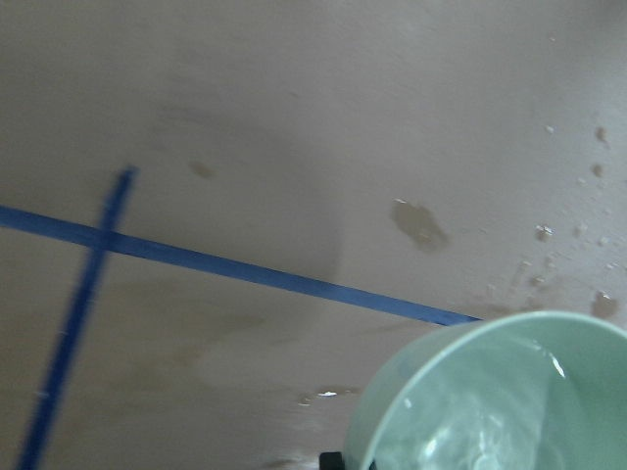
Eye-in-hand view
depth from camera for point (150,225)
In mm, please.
It's about 242 millimeters away.

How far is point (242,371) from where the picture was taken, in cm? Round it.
26 centimeters.

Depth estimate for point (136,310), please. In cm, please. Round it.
Somewhere near 24 centimeters.

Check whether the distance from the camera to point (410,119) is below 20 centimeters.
no

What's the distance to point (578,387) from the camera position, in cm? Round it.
It's about 20 centimeters away.

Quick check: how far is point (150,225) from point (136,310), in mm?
I get 45 millimeters.

